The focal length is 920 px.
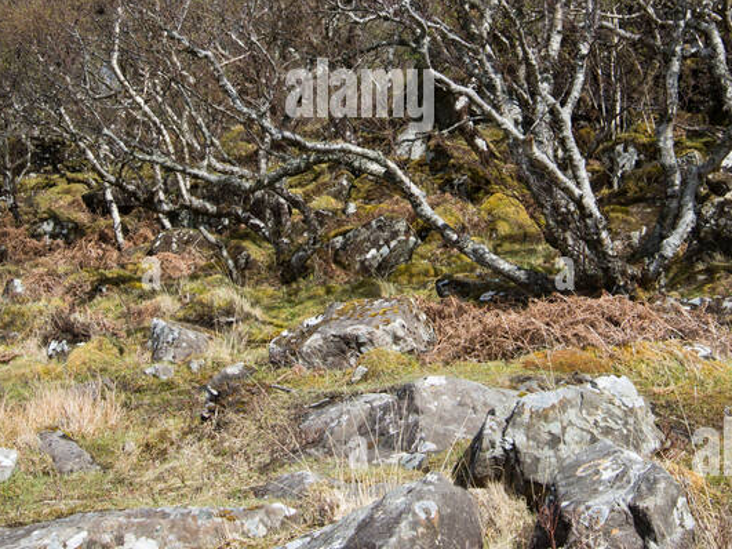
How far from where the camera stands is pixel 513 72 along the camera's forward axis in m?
23.1

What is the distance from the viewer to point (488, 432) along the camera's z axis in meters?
7.79

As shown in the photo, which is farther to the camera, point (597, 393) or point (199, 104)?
point (199, 104)

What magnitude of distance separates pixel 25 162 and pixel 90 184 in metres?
5.48

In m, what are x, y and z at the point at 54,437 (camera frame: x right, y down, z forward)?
(-3.44, 1.76, 10.43)

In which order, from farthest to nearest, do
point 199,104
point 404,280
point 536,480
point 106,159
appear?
1. point 106,159
2. point 199,104
3. point 404,280
4. point 536,480

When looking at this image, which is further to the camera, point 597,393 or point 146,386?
point 146,386

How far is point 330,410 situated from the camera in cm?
1026

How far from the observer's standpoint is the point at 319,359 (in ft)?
43.4

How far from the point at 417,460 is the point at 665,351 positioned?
405cm

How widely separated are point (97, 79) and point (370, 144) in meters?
8.42

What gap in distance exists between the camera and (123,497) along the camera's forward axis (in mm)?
8540

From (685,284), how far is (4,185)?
30417 millimetres

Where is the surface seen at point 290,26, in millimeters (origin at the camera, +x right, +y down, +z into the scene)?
(-2064, -6708, 24305)

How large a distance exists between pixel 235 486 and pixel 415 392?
2045 millimetres

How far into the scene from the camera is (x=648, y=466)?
6051 millimetres

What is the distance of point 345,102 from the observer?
23.4m

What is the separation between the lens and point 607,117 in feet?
80.6

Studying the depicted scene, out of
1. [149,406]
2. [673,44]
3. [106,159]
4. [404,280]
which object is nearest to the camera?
[149,406]

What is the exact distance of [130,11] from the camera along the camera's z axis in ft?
73.9

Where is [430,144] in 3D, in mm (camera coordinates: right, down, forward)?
(1807, -3687, 25613)

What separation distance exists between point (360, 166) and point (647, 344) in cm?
683

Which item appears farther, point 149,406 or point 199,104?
point 199,104
